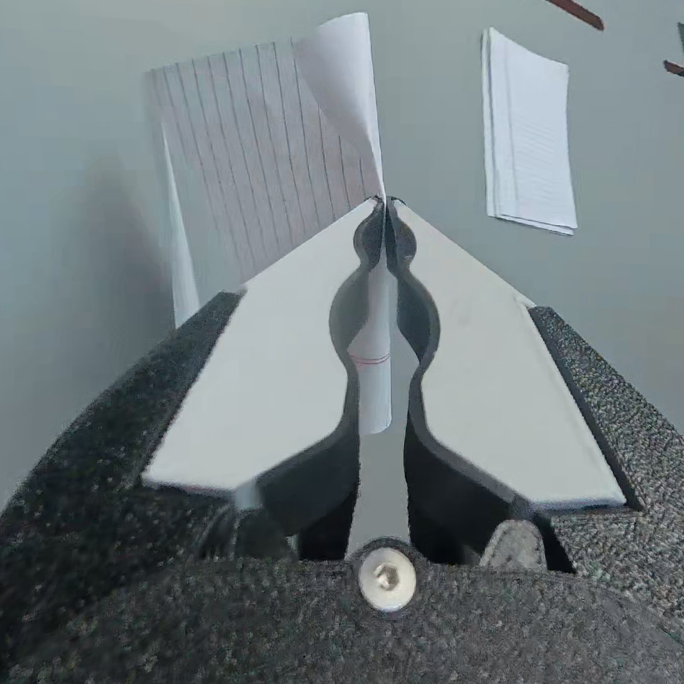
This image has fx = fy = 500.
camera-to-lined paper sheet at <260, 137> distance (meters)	0.160
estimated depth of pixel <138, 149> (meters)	0.257
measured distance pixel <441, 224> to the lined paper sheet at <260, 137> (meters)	0.253
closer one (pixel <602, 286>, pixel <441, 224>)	pixel <441, 224>
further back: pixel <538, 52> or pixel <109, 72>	pixel <538, 52>
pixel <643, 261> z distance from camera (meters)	0.597
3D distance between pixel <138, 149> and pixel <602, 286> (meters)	0.485
